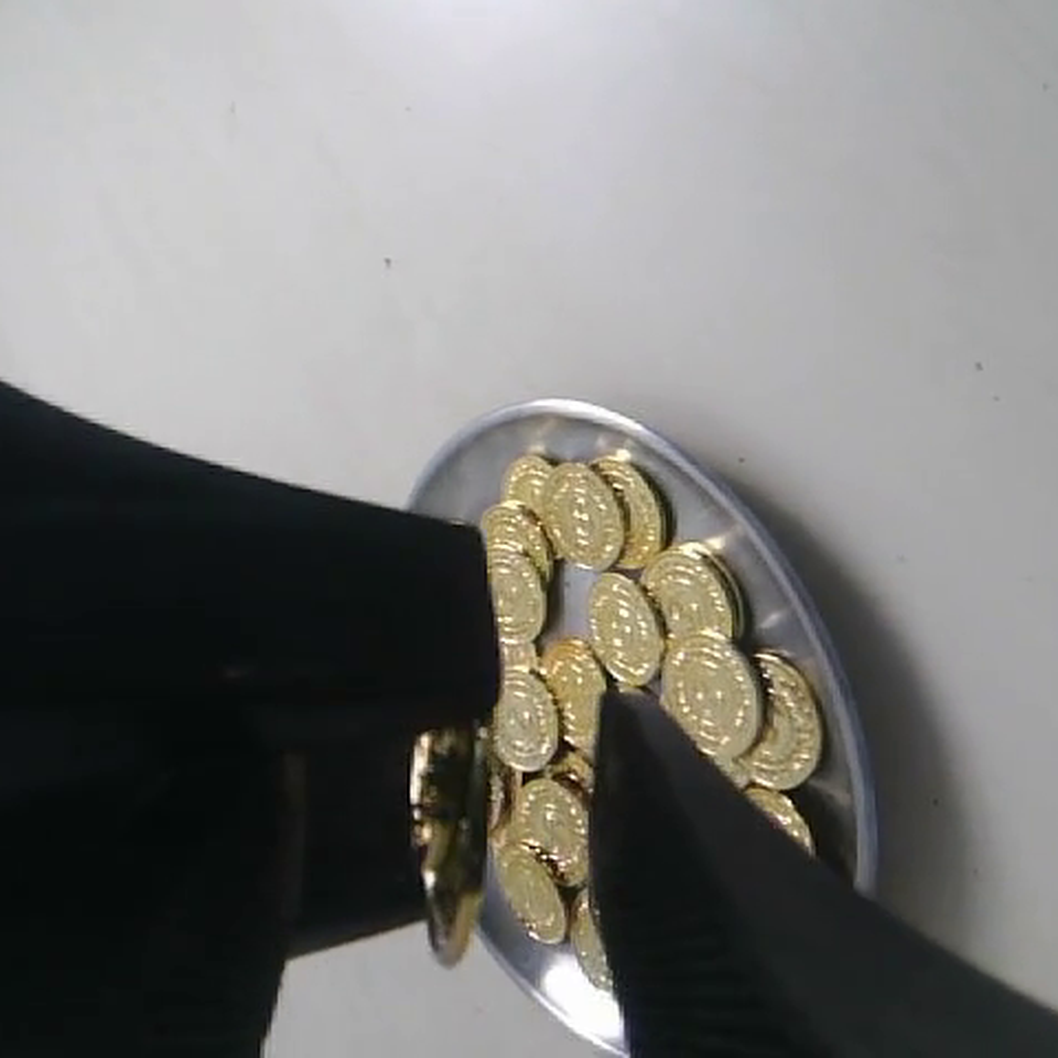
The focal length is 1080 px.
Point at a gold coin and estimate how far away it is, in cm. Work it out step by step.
Location: (708, 677)
Opposite edges: (671, 641), (753, 740)
Size in the image = sqrt((753 - 671)^2 + (740 - 641)^2) = 129 px
Physical size ≈ 3.4 cm
Depth = focal length * physical size / size in the image = 1080 * 3.4 / 129 = 28.5 cm
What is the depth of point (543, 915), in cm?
35.8
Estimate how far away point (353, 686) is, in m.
0.114
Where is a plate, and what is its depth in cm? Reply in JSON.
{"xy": [459, 483], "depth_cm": 37.0}
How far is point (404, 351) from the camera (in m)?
0.401
